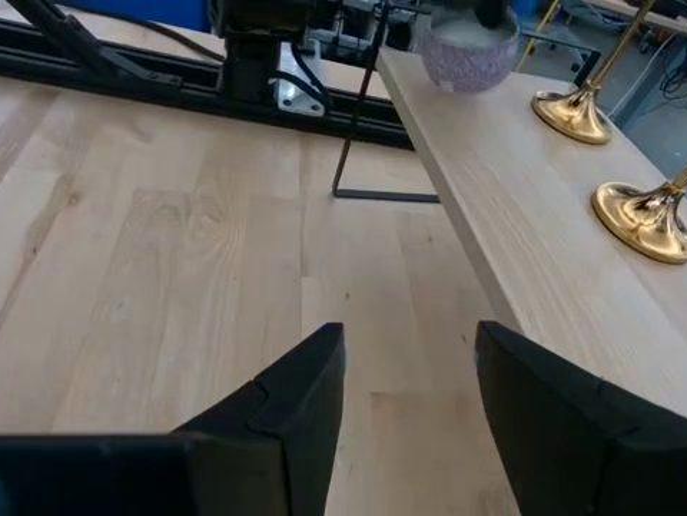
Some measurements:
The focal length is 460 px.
wrist cam: the small patterned bowl-shaped candle above or below the jaws' center line, how far
Use millimetres.
That's 77 millimeters up, gripper frame.
Is the small patterned bowl-shaped candle rightward of where the gripper currently is? Return a boolean.
true
Report the distance the small patterned bowl-shaped candle lies ahead of the fingertips along the gripper's heading. Use millimetres.
222 millimeters along the approach axis.
